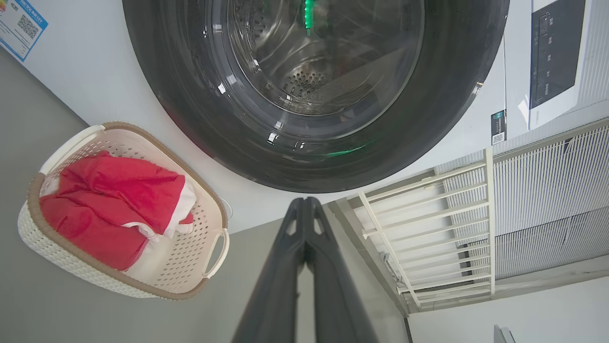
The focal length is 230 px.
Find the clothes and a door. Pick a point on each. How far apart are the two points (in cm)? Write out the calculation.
Clothes: at (105, 199), depth ≈ 37.3 cm
Door: at (309, 156), depth ≈ 43.3 cm
Difference across the image ≈ 35.0 cm
Depth difference = 43.3 - 37.3 = 6.0 cm
Distance = sqrt(difference across the image^2 + depth difference^2) = sqrt(35.0^2 + 6.0^2) = 35.5 cm
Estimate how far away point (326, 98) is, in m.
0.42
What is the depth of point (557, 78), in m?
0.36
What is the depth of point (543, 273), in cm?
227.0
